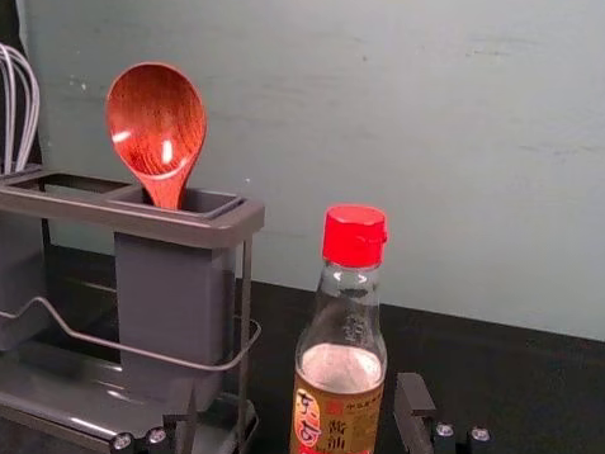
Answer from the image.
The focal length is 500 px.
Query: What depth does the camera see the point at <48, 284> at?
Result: 51.4 centimeters
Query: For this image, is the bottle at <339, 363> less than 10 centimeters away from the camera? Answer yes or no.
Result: No
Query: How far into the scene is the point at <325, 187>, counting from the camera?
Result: 82.7 centimeters
